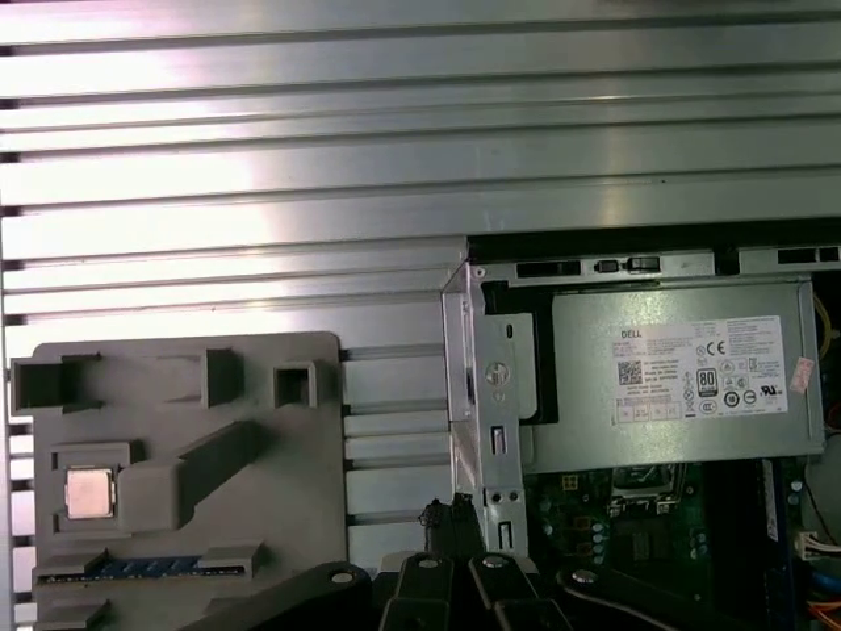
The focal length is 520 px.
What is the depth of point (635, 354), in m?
0.225
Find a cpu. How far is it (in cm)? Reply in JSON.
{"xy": [90, 492], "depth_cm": 35.2}
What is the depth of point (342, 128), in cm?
38.5
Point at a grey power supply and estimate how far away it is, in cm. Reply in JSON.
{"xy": [670, 381], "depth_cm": 22.5}
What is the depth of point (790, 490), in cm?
36.1
